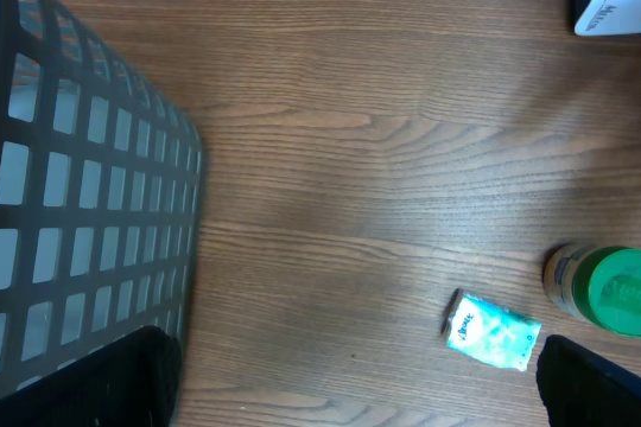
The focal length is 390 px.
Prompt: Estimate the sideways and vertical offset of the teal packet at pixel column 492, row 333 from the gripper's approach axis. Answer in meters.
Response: right 0.122 m / down 0.174 m

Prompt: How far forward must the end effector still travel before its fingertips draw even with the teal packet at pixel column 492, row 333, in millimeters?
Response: about 191 mm

